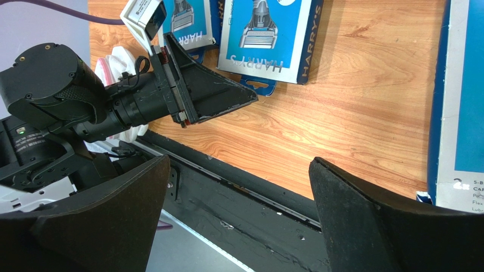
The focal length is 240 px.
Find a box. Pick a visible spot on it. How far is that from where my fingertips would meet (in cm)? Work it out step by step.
Where the fingertips would meet: pixel (237, 163), depth ≈ 14.9 cm
Box: pixel (271, 27), depth ≈ 27.3 cm
Ahead = object depth - fingertip depth = 27.3 - 14.9 = 12.4 cm
Right of the fingertips ≈ 3.7 cm
Down from the fingertips ≈ -13.9 cm
Straight-line distance = √(ahead² + right² + down²) = √(12.4² + 3.7² + (-13.9)²) = 19.0 cm
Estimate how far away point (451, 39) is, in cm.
18.8
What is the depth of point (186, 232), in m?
0.473
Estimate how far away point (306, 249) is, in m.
0.328
